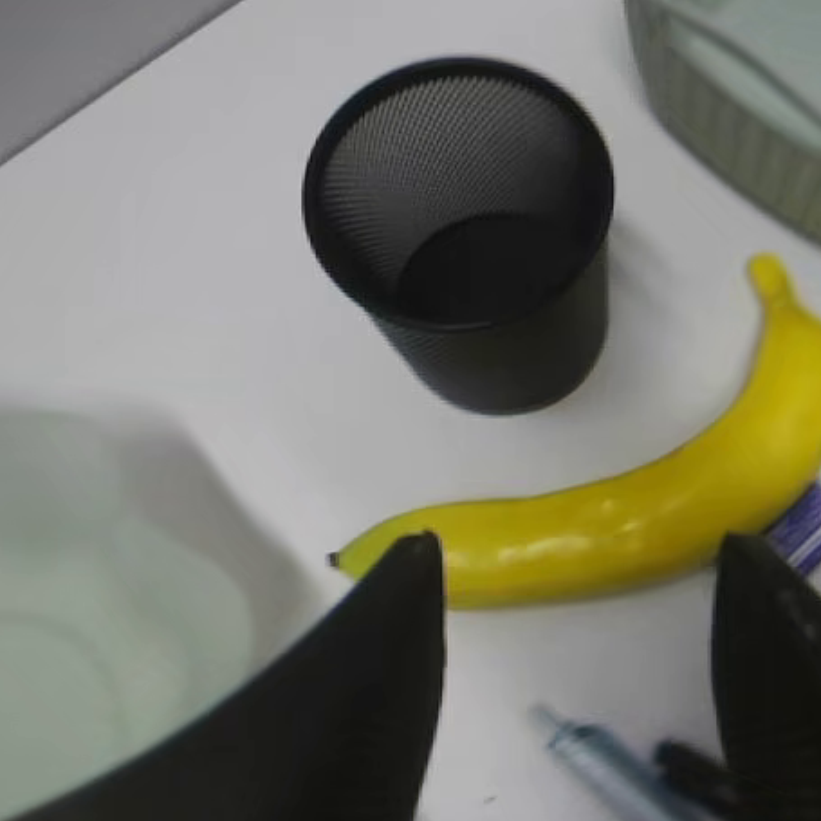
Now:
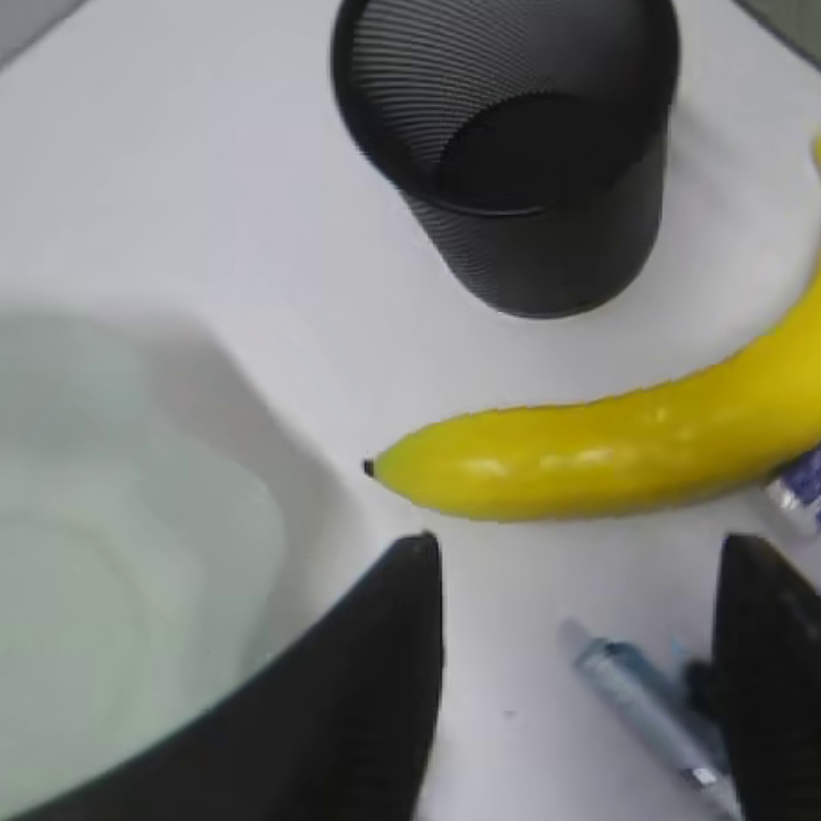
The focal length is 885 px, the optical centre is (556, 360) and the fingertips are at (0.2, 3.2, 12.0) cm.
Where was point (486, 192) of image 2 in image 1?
[448, 300]
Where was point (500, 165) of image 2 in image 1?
[461, 276]
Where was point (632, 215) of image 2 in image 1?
[580, 323]
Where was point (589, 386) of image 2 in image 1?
[540, 479]
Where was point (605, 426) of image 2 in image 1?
[557, 517]
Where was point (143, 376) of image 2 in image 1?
[117, 470]
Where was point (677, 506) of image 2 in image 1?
[631, 592]
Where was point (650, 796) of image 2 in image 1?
out of view
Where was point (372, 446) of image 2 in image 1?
[336, 541]
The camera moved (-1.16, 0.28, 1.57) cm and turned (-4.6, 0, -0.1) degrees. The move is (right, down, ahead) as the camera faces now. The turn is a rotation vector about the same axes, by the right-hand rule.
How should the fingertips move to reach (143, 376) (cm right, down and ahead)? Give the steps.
Same point in image 1: (117, 470)
Lens distortion: too large to triangulate
Depth ≈ 25.2 cm
Right of the camera ≈ -11.6 cm
Down from the camera ≈ 0.4 cm
From the fingertips = (right, down, depth) − fingertips = (-11.6, 0.4, 25.2) − (0.2, 3.2, 12.0) = (-11.8, -2.8, 13.2) cm
Between the fingers? no
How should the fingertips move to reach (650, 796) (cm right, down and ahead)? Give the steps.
Same point in image 1: out of view, so can't triangulate
Depth ≈ 26.2 cm
Right of the camera = (x − centre x) × depth ÷ focal length = (650 − 556) × 26.2 ÷ 885 = 2.8 cm
Down from the camera = (y − centre y) × depth ÷ focal length = (796 − 360) × 26.2 ÷ 885 = 12.9 cm
From the fingertips = (right, down, depth) − fingertips = (2.8, 12.9, 26.2) − (0.2, 3.2, 12.0) = (2.6, 9.7, 14.2) cm
Between the fingers? no
